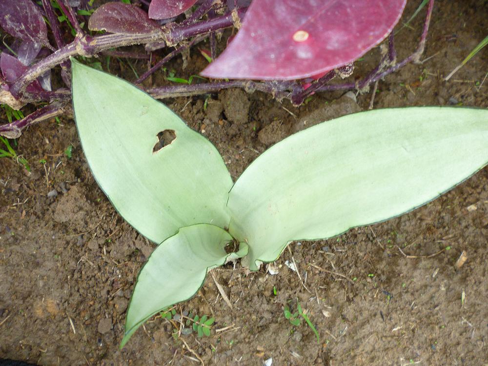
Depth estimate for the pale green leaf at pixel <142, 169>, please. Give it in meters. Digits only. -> 0.360
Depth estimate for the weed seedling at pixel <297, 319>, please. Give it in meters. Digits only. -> 0.460
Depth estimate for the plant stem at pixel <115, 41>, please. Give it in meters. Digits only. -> 0.389
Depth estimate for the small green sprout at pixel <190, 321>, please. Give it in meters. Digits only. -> 0.461
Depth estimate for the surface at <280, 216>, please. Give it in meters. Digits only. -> 0.362
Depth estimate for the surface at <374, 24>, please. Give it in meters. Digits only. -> 0.307
